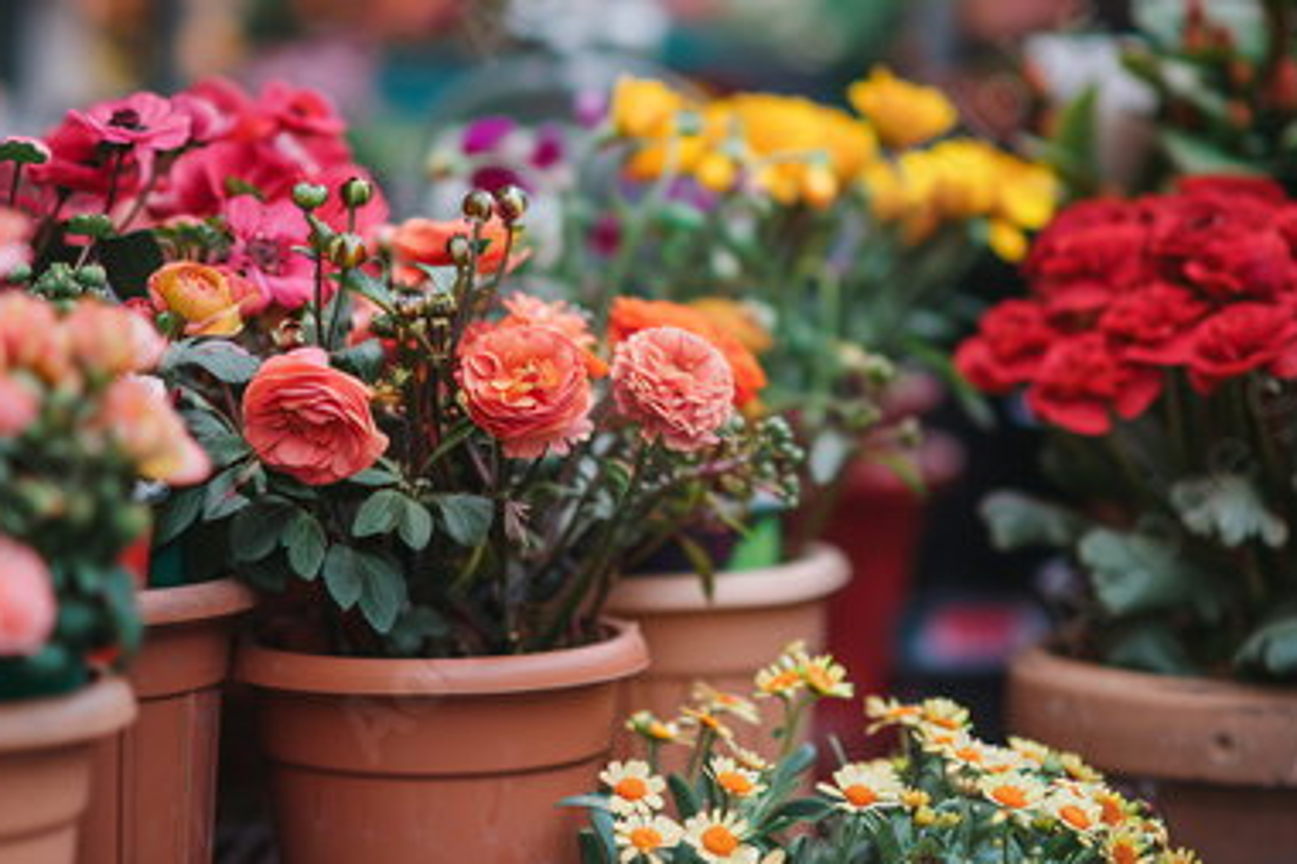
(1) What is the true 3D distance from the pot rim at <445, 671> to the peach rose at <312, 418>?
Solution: 13.4 cm
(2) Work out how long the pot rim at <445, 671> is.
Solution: 18.7 cm
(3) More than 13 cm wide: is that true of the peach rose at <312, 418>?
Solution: no
